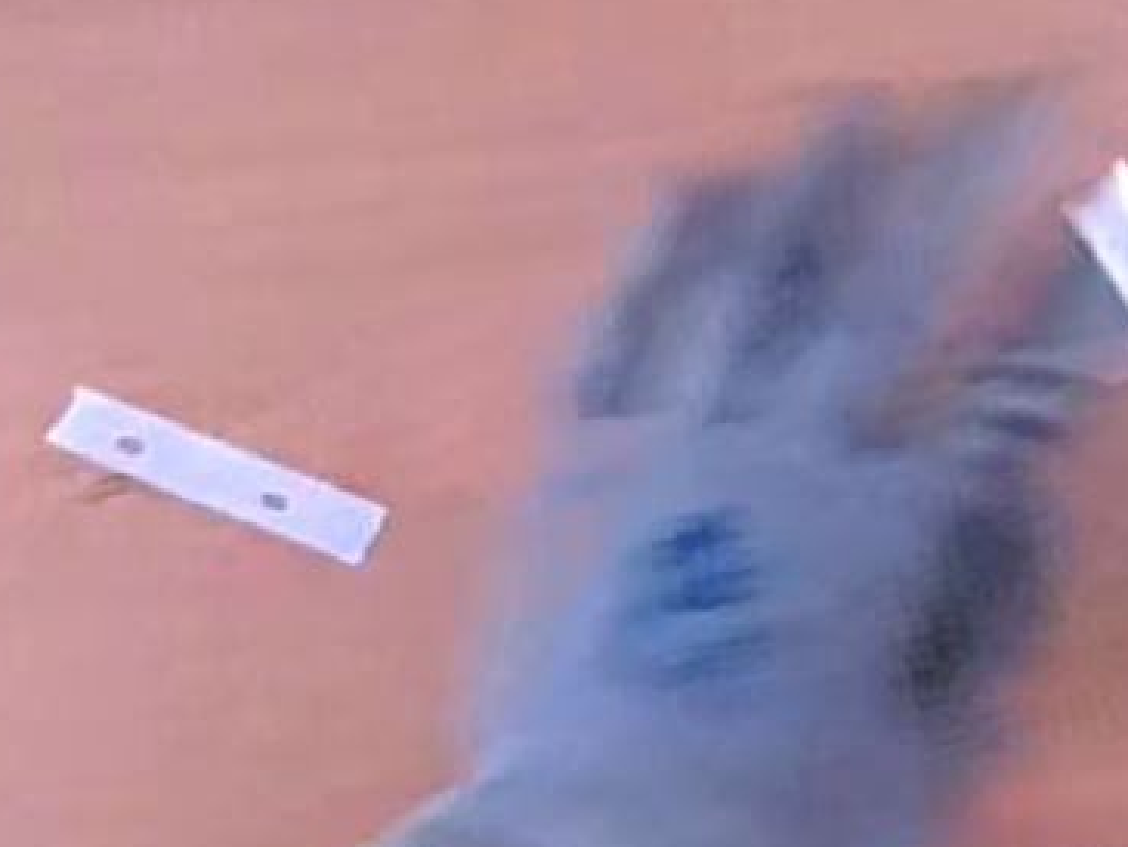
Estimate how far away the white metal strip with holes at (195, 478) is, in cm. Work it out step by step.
Endpoints: (57, 414), (377, 541)
Real size ≈ 7.0 cm
Size in the image = √((377 - 57)² + (541 - 414)²) = 344 px
Focal length ≈ 2000 px
Depth = focal length · real size / size in the image = 2000 · 7.0 / 344 = 40.7 cm
